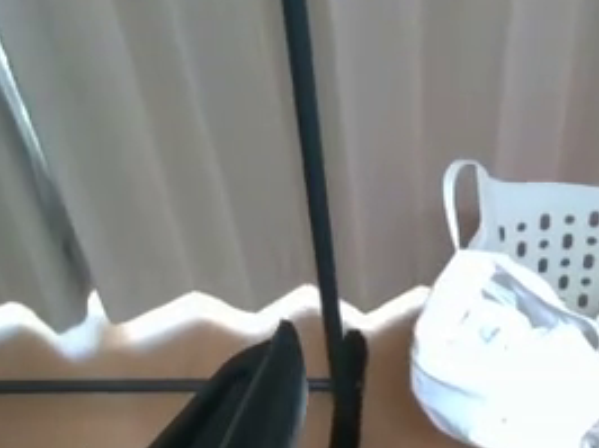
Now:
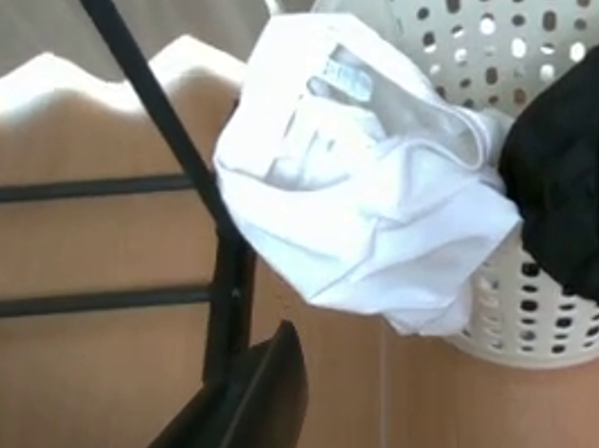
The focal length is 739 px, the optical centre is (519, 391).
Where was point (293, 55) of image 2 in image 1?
[469, 274]
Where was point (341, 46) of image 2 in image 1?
[501, 272]
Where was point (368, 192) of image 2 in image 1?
[529, 358]
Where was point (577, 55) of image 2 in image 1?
out of view
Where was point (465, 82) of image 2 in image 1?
hidden
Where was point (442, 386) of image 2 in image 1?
out of view
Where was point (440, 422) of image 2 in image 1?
out of view
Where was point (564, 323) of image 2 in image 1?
out of view
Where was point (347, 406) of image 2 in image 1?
out of view
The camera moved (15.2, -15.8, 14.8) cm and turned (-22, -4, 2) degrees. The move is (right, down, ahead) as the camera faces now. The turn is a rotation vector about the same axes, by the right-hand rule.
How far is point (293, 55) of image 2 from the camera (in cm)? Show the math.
In image 1: (469, 274)
Lens distortion: small
With the camera's turn undone = (469, 274) rotated by (22, 4, -2) degrees = (508, -51)
Disparity in x = 508 - 293 = 215 px
Pixels from centre = 508 - 519 = -11 px
Depth = (focal length * move right - pixels from centre * move ahead) / disparity = (739 * 15.2 - (-11) * 14.8) / 215 = (11232.8 - (-162.8)) / 215 = 11395.6 / 215 = 53.0 cm
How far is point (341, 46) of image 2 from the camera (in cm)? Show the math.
In image 1: (501, 272)
Lens distortion: small
With the camera's turn undone = (501, 272) rotated by (22, 4, -2) degrees = (544, -56)
Disparity in x = 544 - 341 = 203 px
Pixels from centre = 544 - 519 = 25 px
Depth = (focal length * move right - pixels from centre * move ahead) / disparity = (739 * 15.2 - 25 * 14.8) / 203 = (11232.8 - 370) / 203 = 10862.8 / 203 = 53.5 cm
